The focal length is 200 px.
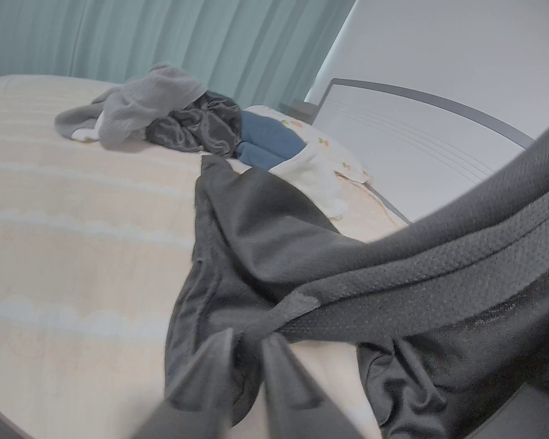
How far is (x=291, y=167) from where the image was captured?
1.015 feet

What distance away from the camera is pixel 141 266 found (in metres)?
0.114

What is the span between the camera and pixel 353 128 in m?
0.893

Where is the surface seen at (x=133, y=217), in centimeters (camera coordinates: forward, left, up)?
(14.4, 11.9, 0.3)

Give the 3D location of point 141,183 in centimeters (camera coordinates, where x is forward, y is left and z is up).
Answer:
(18.6, 14.2, 4.1)

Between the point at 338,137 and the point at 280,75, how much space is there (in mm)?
776

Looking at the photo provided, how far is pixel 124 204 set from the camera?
0.492 feet

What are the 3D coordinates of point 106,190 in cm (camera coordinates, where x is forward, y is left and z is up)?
(15.2, 16.0, 3.1)

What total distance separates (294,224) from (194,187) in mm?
147

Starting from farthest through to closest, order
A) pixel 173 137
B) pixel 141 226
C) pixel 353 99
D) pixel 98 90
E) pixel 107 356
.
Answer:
pixel 353 99, pixel 98 90, pixel 173 137, pixel 141 226, pixel 107 356

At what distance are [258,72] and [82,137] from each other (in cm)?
142.2

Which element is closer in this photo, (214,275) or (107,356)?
(107,356)

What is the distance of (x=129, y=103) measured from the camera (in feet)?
0.656

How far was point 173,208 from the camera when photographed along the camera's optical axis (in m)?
0.178

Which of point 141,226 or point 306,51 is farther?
point 306,51

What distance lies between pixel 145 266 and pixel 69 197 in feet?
0.345

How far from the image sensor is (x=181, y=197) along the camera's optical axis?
199 mm

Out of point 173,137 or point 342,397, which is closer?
point 342,397

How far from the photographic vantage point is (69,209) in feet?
0.368

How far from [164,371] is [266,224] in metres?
0.108

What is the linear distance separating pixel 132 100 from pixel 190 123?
11.5cm

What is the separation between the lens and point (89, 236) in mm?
107

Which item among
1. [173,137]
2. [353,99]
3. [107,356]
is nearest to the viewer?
[107,356]
